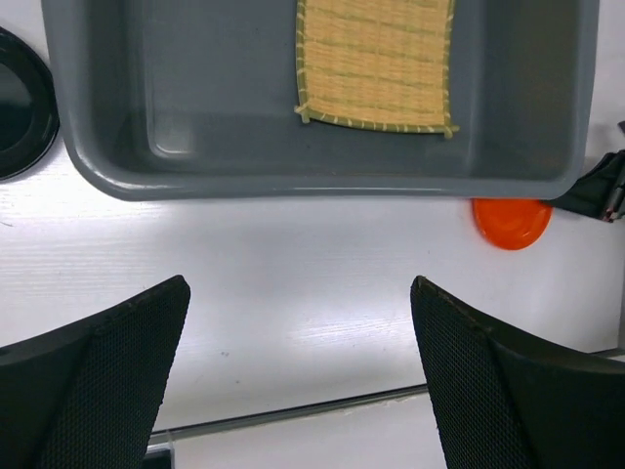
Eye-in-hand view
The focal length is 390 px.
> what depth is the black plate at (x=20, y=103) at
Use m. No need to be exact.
approximately 0.36 metres
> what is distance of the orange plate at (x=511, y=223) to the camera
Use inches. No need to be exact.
approximately 23 inches
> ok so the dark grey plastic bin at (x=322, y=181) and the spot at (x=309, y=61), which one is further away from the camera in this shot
the spot at (x=309, y=61)
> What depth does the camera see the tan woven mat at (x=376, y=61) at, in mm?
approximately 480 millimetres
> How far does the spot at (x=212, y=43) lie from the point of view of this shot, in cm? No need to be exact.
approximately 42 centimetres
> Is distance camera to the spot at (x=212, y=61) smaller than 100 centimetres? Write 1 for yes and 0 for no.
1
